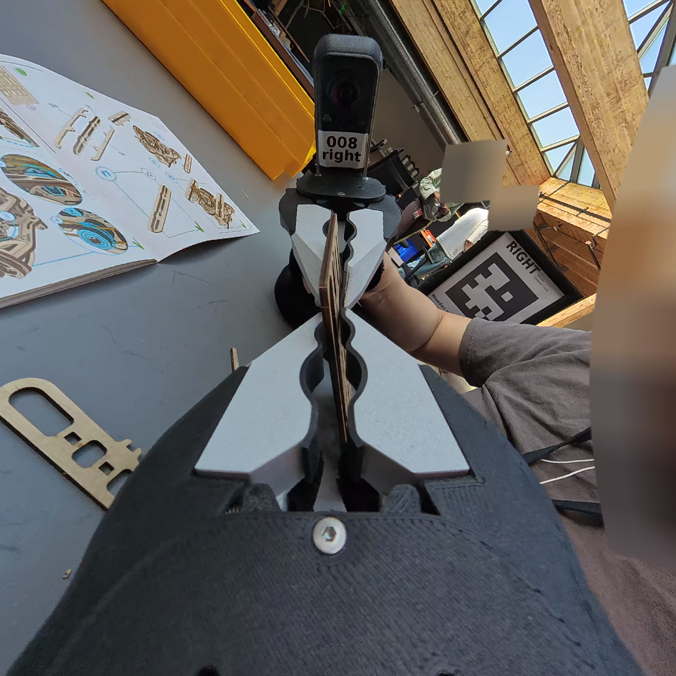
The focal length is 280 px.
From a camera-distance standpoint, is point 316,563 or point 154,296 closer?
point 316,563

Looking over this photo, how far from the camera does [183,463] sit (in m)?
0.07

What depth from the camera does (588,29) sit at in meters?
2.77

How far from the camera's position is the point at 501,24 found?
15.510 feet

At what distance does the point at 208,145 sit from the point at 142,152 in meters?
0.14

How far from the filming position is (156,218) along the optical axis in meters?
0.19

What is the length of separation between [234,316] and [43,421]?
12.0cm

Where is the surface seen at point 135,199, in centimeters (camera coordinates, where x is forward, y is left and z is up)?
(18.7, 13.3, 9.1)

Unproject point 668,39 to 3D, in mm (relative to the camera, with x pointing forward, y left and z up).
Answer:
(3611, -4207, 3804)

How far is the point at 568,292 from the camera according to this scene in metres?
0.65

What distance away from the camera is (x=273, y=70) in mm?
347

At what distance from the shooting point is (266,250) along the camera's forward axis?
0.988ft

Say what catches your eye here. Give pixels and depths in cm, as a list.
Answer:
- grey table (164, 347): 15.4 cm
- yellow bin (226, 80): 35.9 cm
- open instruction booklet (110, 190): 17.8 cm
- wooden strip (335, 329): 12.5 cm

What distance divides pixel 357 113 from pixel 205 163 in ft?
0.61

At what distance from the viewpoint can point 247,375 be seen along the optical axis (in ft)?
0.30

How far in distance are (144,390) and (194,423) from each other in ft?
0.26

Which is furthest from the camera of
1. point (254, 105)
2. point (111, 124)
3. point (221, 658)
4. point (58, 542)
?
point (254, 105)

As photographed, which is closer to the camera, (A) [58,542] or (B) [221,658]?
(B) [221,658]
